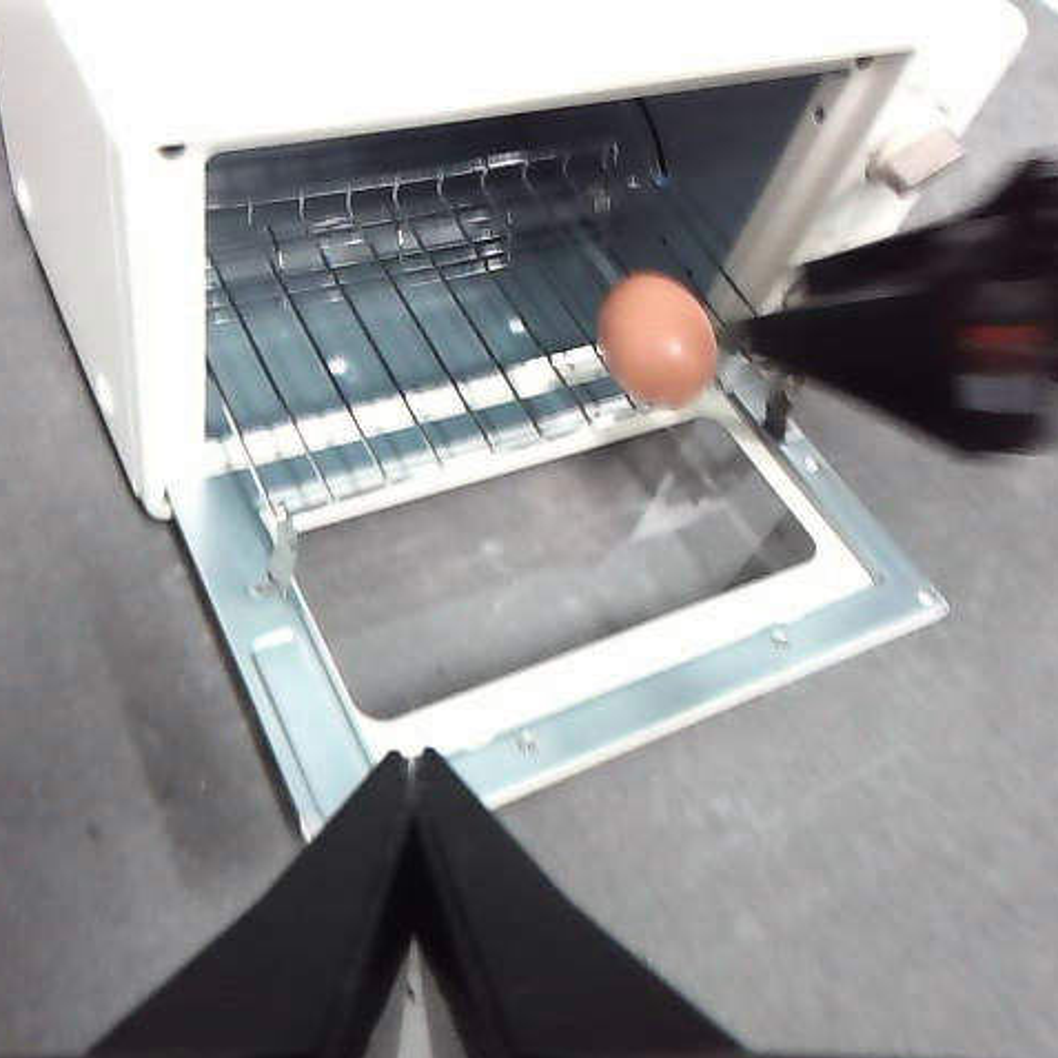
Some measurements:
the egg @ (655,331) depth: 38.1 cm
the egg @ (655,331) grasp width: 4.4 cm
